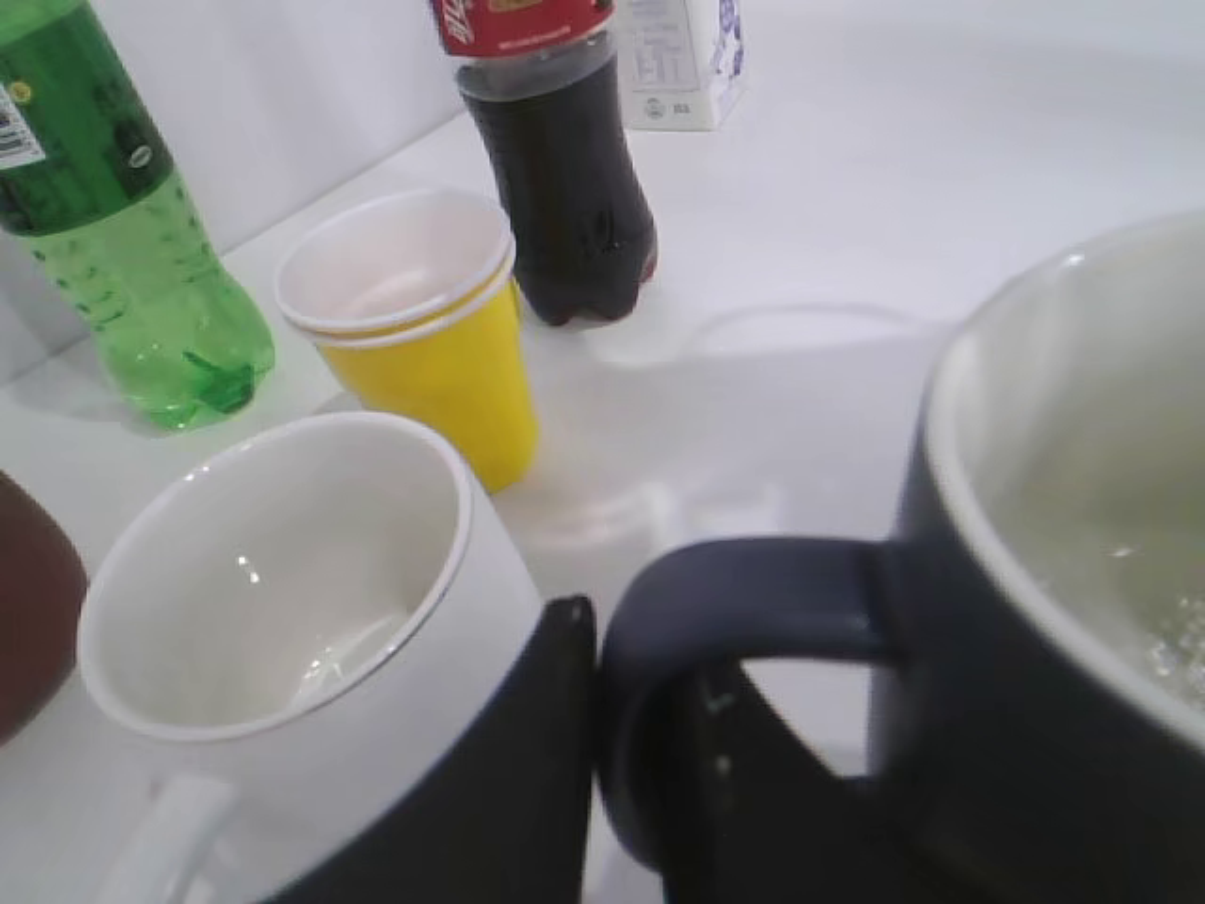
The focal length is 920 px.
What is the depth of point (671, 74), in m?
0.471
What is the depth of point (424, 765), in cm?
17.7
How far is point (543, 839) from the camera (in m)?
0.069
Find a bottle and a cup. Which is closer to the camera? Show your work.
Bottle: at (95, 196), depth ≈ 30.8 cm
Cup: at (307, 616), depth ≈ 24.5 cm
Depths: 24.5 < 30.8
Answer: cup
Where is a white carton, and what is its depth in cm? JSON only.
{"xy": [680, 46], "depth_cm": 46.0}
